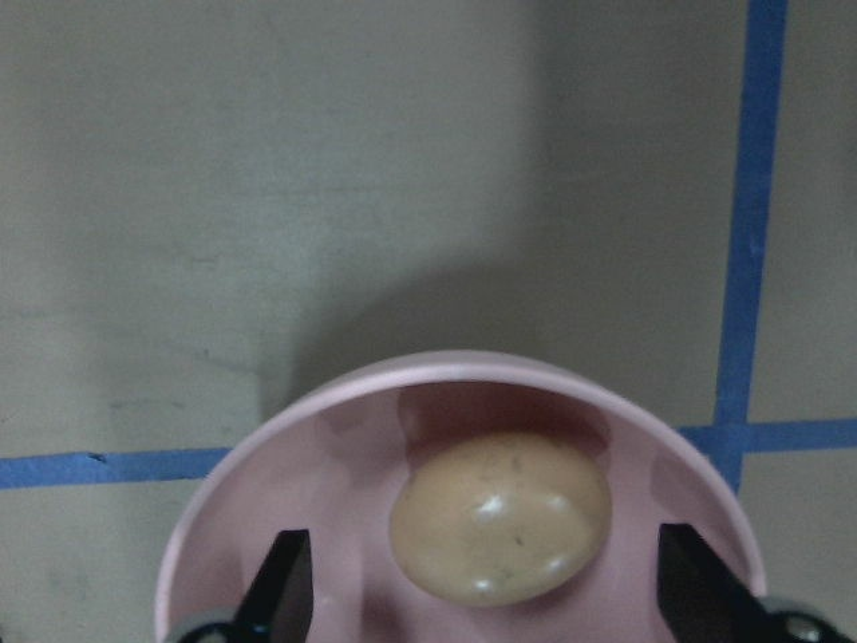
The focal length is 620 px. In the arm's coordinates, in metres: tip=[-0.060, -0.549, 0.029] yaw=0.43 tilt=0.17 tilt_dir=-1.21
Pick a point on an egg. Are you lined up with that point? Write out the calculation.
Egg: pixel (500, 516)
Going straight down, the gripper lands at: (479, 546)
Offset right in the image ≈ 0.006 m
Offset up in the image ≈ 0.007 m
Image right, in the arm's axes = (cos(yaw), sin(yaw)) = (cos(0.43), sin(0.43)) = (0.909, 0.417)
Image up, in the arm's axes = (-sin(yaw), cos(yaw)) = (-0.417, 0.909)
Move = offset right × image right + offset up × image up = 0.006 × (0.909, 0.417) + 0.007 × (-0.417, 0.909) = (0.003, 0.009) m
New position = tip + move = (-0.060, -0.549) + (0.003, 0.009) = (-0.057, -0.540) m
Distance to move = √(0.003² + 0.009²) = 0.009 m
Lined up (within 0.02 m)? 0.009 < 0.02, so yes
